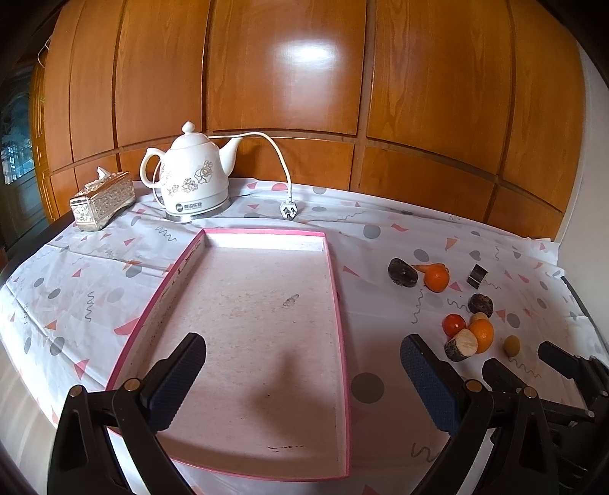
Input: camera to point (447,261) distance pls
Answer in millimeters.
Output: The distance between the lens and point (447,261) is 368 millimeters.
Input: How far back from the lens is point (220,299) (millimeters)?
Output: From the lens, point (220,299) is about 252 millimeters away.
Input: Measure how far point (443,332) and point (482,139) are from each other. Answer in millimeters.
Output: The distance from point (443,332) to point (482,139) is 482 millimeters.
Input: Which is further off, point (482,139) or point (366,326)?
Output: Looking at point (482,139) and point (366,326), the one further back is point (482,139).
Input: With point (439,335) as zero, what's the depth of point (151,163) (millimeters)?
Output: In this image, point (151,163) is behind point (439,335) by roughly 313 millimeters.
Input: I'd like to know the distance between point (447,261) and point (366,326). Answer in millimeters.
Output: The actual distance between point (447,261) and point (366,326) is close to 247 millimeters.
Input: From point (439,335), how far is point (151,163) (millimeters)?
Output: The distance of point (439,335) from point (151,163) is about 786 millimeters.
Input: What's the depth to point (443,332) (millimeters)?
Output: The z-distance from the camera to point (443,332) is 235 millimeters.
